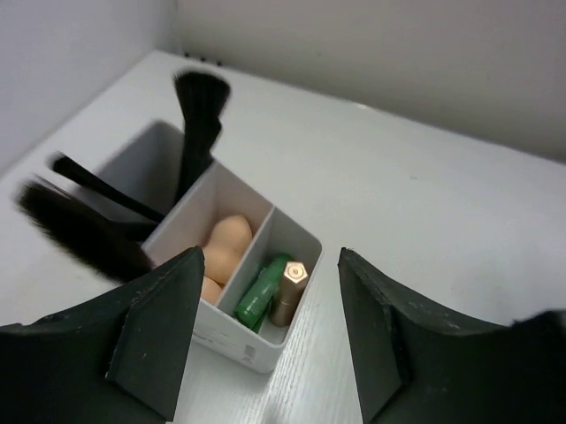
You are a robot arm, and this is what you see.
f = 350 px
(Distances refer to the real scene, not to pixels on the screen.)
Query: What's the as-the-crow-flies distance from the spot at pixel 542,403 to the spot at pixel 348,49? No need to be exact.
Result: approx. 58 cm
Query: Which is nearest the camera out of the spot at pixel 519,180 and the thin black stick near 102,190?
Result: the thin black stick near 102,190
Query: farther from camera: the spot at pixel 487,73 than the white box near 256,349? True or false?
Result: true
